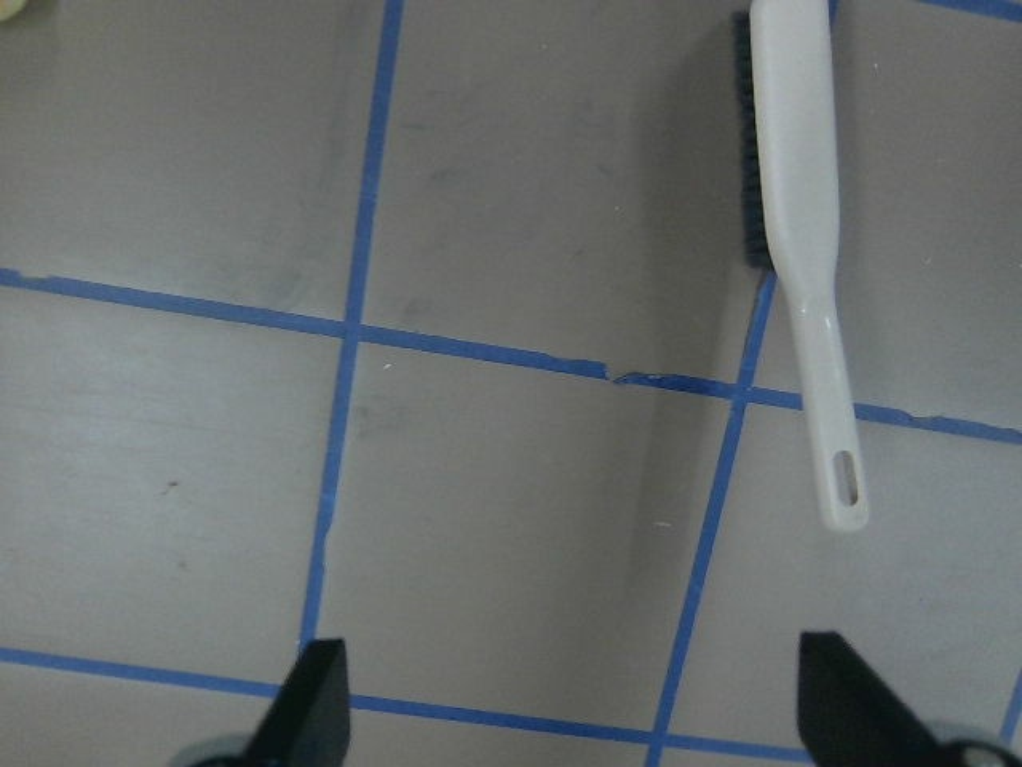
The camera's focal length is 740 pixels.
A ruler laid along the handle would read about 0.119 metres.
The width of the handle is 0.023 metres.
